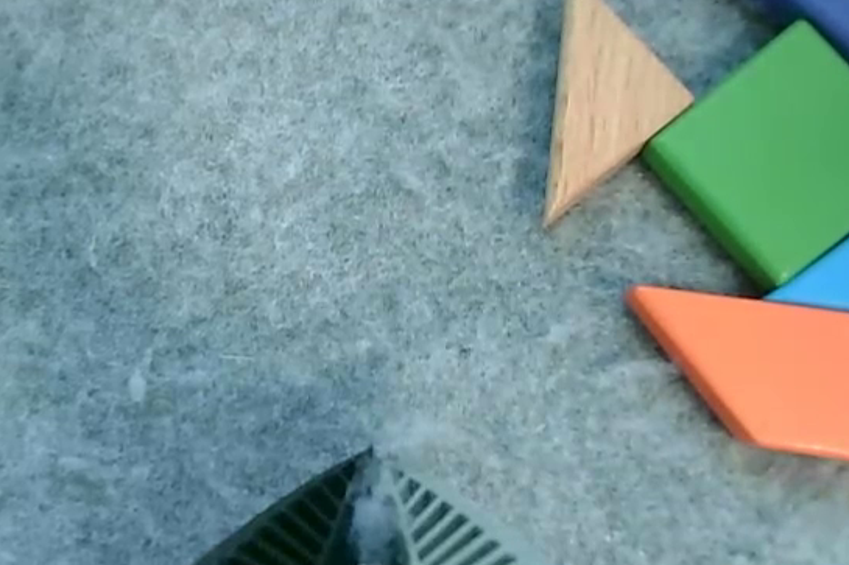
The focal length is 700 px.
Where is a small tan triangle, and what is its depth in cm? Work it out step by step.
Location: (619, 92)
Edge pixels: (556, 107), (672, 119)
Apparent span = sqrt((672 - 556)^2 + (119 - 107)^2) = 117 px
Physical span: about 2.0 cm
Depth = focal length * physical span / apparent span = 700 * 2.0 / 117 = 12.0 cm
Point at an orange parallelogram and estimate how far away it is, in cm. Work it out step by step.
Location: (795, 379)
Edge pixels: (752, 441), (771, 302)
Apparent span = sqrt((771 - 752)^2 + (441 - 302)^2) = 140 px
Physical span: about 2.4 cm
Depth = focal length * physical span / apparent span = 700 * 2.4 / 140 = 12.0 cm
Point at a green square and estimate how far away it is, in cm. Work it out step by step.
Location: (781, 161)
Edge pixels: (725, 81), (848, 232)
Apparent span = sqrt((848 - 725)^2 + (232 - 81)^2) = 195 px
Physical span: about 3.4 cm
Depth = focal length * physical span / apparent span = 700 * 3.4 / 195 = 12.2 cm
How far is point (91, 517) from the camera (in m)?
0.139
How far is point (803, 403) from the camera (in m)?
0.117
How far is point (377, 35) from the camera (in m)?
0.142
